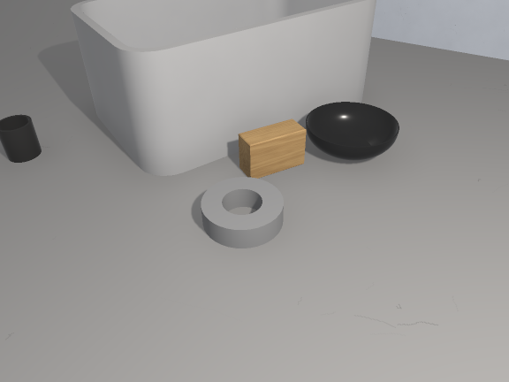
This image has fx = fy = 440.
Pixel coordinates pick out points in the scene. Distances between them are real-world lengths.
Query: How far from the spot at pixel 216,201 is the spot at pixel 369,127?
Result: around 19 centimeters
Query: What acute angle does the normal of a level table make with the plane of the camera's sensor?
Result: around 38 degrees
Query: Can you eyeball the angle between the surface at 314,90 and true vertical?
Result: around 0 degrees
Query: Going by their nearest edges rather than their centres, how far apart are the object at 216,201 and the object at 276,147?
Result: around 2 centimeters
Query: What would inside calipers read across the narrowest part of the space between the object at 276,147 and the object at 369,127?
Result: around 1 centimeter
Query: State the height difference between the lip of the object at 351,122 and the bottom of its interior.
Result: around 3 centimeters
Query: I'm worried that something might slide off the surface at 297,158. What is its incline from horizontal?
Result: around 90 degrees
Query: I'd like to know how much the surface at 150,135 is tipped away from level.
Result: around 90 degrees
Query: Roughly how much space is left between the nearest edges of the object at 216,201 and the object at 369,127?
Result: around 7 centimeters
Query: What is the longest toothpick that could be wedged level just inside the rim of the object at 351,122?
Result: around 8 centimeters
